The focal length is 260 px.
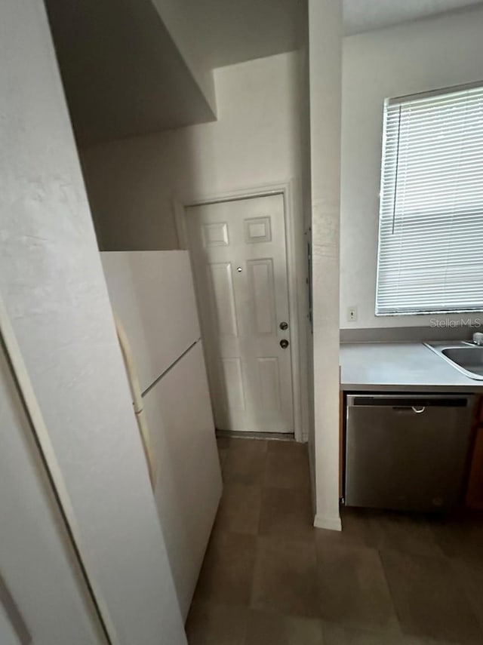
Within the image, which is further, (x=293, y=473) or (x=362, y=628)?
(x=293, y=473)

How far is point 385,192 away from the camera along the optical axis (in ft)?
5.72

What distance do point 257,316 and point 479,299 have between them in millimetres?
1539

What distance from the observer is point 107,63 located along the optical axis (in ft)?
4.08

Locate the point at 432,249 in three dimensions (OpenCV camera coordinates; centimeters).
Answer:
(130, -50, 178)

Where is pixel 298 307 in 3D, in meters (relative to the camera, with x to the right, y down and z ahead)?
(0.43, -0.11, 1.97)

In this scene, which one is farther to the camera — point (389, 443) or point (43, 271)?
point (389, 443)

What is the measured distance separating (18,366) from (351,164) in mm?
2025

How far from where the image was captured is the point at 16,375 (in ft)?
1.39

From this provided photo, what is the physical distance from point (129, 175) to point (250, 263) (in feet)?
3.71

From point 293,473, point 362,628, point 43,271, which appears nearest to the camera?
point 43,271

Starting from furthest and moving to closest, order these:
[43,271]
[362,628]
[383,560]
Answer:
[383,560] > [362,628] > [43,271]

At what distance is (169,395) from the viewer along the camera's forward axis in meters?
1.10

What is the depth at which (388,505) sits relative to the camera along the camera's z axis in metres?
1.50

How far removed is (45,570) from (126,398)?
1.07ft

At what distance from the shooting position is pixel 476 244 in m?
1.72

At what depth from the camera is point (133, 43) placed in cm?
114

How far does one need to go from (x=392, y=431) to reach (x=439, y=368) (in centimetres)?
45

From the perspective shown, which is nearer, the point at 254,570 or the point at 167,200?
the point at 254,570

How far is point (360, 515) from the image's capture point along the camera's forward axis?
1.58 m

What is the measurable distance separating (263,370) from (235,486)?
86 cm

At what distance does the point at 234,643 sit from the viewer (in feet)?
3.67

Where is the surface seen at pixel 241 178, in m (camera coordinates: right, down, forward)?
(0.00, -1.01, 1.83)
